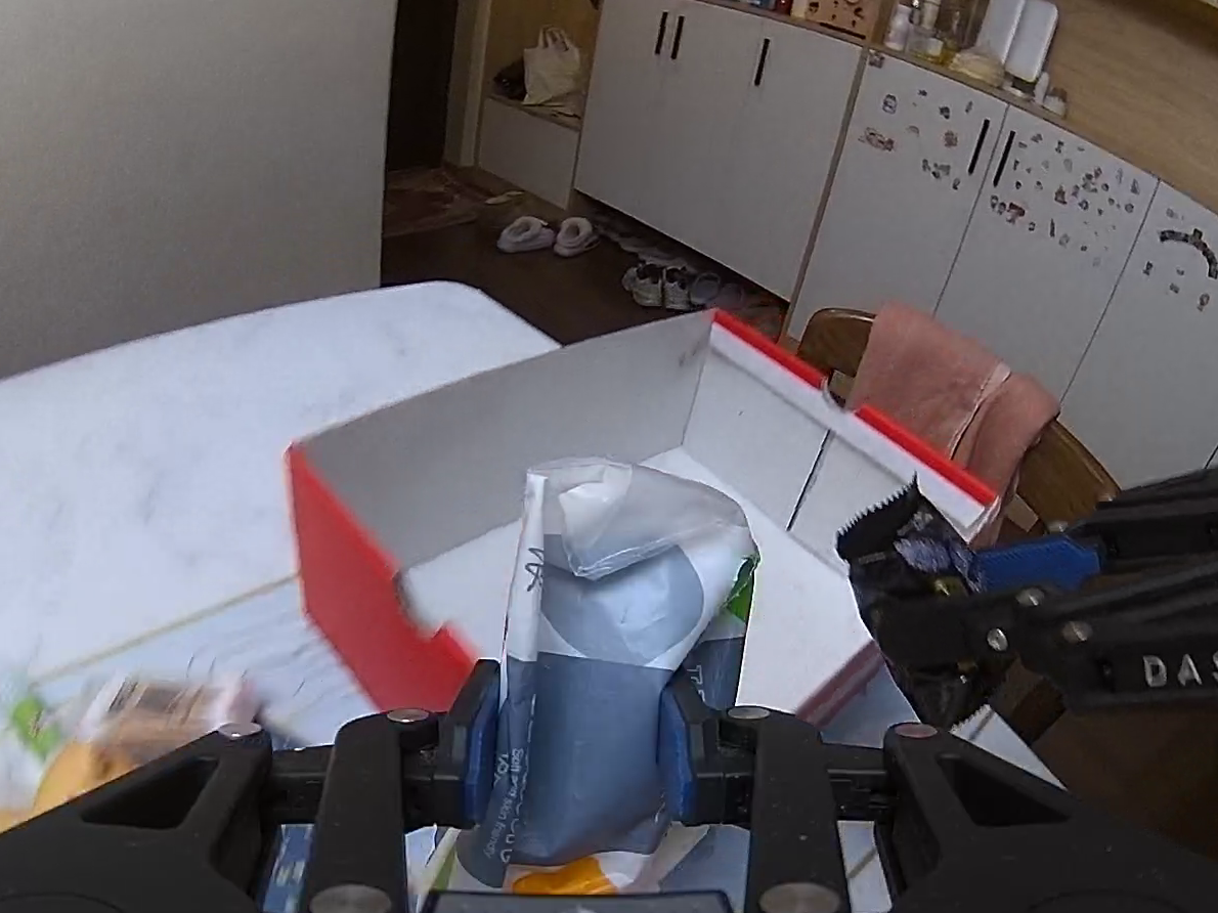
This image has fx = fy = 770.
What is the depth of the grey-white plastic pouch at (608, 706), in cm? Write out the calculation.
Actual size ~ 7.4 cm
Edge pixels: (580, 857), (653, 468)
Apparent size = sqrt((653 - 580)**2 + (857 - 468)**2) = 396 px
Distance from the camera = focal length * actual size / apparent size = 770 * 7.4 / 396 = 14.4 cm
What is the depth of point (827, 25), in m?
1.830
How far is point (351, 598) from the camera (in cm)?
30.6
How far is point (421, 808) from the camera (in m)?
0.099
